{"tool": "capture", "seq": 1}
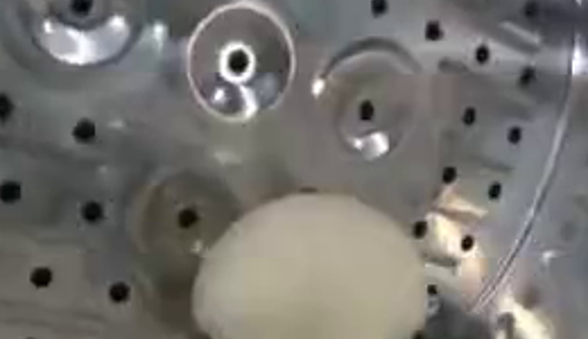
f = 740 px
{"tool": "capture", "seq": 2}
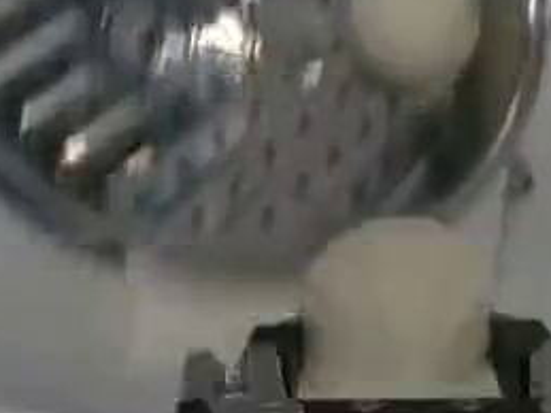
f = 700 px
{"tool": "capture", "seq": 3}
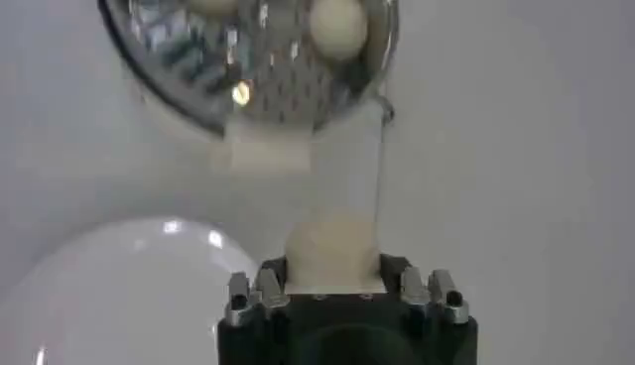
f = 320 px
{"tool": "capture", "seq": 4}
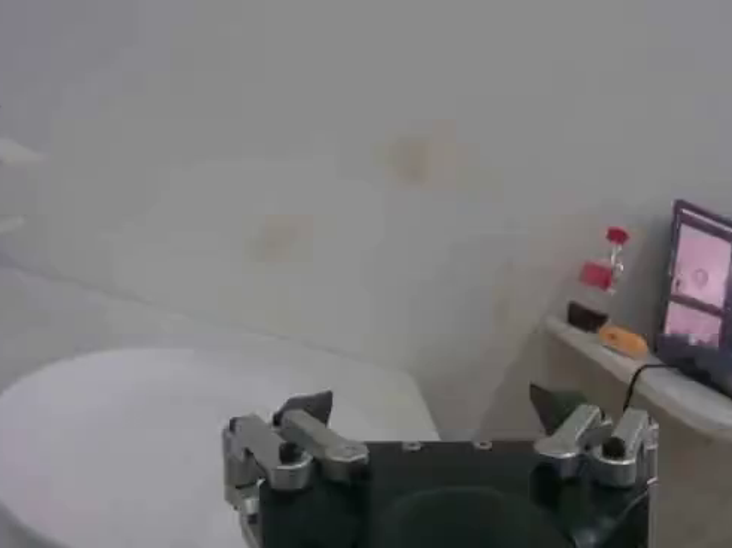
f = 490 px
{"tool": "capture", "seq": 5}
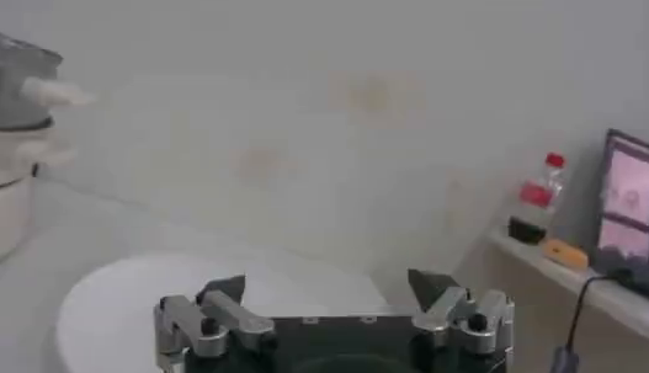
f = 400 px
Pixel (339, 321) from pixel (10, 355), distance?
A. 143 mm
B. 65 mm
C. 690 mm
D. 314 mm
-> D. 314 mm
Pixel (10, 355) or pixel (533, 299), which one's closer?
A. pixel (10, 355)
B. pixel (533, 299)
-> A. pixel (10, 355)
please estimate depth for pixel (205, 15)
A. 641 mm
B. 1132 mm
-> A. 641 mm
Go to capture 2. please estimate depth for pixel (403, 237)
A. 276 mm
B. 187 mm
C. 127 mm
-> B. 187 mm
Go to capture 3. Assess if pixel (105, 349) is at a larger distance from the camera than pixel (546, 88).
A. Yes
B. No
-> B. No
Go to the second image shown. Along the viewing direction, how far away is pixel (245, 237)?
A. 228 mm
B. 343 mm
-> B. 343 mm
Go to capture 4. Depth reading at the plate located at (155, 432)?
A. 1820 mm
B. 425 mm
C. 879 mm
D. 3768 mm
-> B. 425 mm
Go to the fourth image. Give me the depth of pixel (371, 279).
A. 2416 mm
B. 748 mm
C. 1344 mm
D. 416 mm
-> B. 748 mm
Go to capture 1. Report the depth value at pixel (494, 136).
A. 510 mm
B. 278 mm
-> B. 278 mm
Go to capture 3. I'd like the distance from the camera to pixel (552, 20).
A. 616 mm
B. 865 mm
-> B. 865 mm
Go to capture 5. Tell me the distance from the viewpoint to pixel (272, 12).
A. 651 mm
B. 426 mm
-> A. 651 mm
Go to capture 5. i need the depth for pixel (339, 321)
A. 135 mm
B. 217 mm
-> A. 135 mm
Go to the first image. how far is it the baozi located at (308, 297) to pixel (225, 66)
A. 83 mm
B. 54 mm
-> A. 83 mm
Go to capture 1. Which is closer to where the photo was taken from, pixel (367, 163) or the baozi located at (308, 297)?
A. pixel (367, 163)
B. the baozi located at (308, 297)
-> B. the baozi located at (308, 297)
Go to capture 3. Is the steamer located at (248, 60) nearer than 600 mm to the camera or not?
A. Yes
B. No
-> A. Yes
